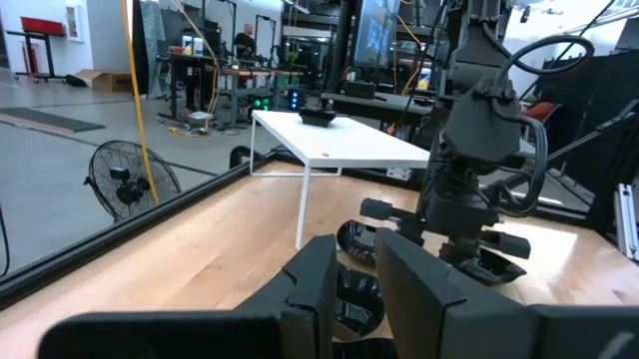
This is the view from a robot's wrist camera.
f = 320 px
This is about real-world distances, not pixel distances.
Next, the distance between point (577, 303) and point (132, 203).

As the crow flies, point (577, 303) to point (132, 203) is 186 centimeters.

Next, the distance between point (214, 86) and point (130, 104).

As the crow flies, point (214, 86) to point (130, 104) is 223 centimeters.

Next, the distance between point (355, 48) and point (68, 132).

As the crow flies, point (355, 48) to point (68, 132) is 366 centimeters.

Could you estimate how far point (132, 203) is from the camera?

Looking through the camera, point (132, 203) is about 170 centimeters away.

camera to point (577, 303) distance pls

The camera is separated from point (577, 303) by 41 centimeters.

